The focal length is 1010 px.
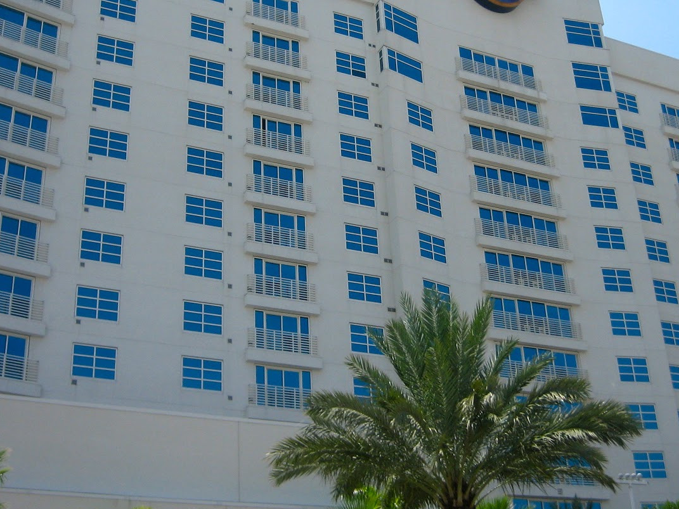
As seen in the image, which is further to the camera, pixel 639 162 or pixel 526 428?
pixel 639 162

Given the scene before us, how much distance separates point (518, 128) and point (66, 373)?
28.0m

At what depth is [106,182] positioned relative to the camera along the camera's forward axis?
144 feet

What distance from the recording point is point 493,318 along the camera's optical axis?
50495 mm

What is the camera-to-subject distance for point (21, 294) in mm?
40550

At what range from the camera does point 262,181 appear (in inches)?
1861

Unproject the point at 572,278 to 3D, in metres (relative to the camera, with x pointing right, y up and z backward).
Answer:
(12.42, -1.29, -53.37)

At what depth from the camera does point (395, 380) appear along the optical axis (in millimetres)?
46629

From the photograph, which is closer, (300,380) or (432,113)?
(300,380)

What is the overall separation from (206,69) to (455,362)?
26210 millimetres

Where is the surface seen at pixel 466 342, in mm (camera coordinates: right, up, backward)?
(3459, -2387, -27364)

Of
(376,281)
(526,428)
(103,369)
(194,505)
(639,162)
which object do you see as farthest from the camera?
(639,162)

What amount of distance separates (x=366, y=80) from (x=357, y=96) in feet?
4.01

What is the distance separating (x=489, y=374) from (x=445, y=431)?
8.97 ft

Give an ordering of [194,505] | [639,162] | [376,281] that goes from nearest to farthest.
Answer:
1. [194,505]
2. [376,281]
3. [639,162]

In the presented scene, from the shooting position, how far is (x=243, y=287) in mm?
44947

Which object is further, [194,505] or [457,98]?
[457,98]

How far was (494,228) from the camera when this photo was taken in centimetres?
5237

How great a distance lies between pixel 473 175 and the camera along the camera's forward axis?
53.0 meters

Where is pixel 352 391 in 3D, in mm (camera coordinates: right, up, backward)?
(562, -5961, -44268)

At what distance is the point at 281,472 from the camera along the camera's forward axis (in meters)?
29.4

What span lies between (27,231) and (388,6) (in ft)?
74.5

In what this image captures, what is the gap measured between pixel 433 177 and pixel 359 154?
163 inches
